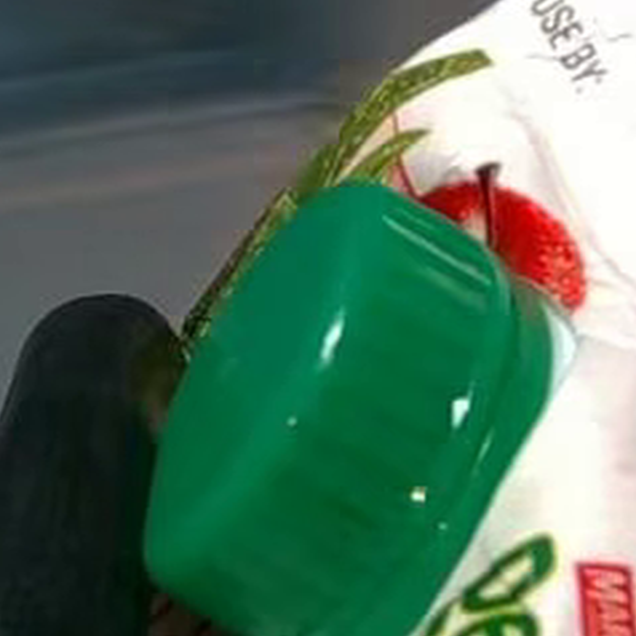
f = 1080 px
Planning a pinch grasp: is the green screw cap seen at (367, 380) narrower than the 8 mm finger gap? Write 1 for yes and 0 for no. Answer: 0
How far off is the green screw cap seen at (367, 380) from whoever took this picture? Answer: 59 mm
